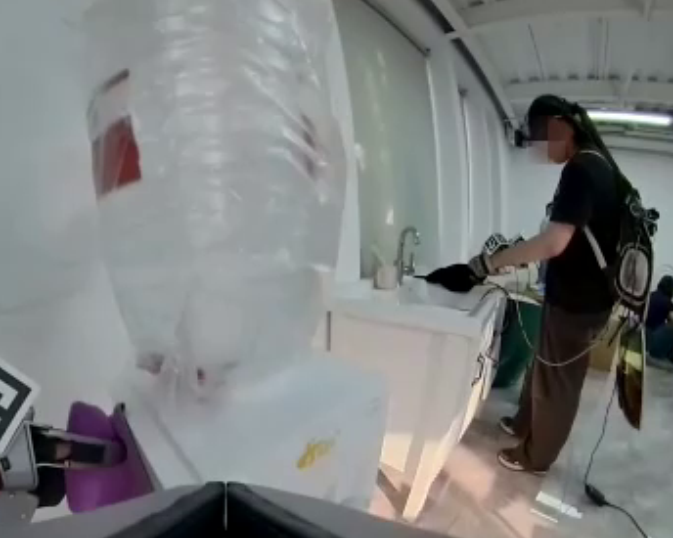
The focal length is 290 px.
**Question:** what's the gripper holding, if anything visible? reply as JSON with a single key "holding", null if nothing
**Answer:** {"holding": null}

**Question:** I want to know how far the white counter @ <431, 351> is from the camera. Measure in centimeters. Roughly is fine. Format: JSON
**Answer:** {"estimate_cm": 87}

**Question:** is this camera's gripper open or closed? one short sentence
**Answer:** Can't tell for sure, since only one purple finger is clearly in view.

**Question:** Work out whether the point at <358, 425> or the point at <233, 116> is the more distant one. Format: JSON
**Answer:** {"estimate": "point at <358, 425>"}

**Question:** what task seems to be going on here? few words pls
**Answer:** handling something at a sink

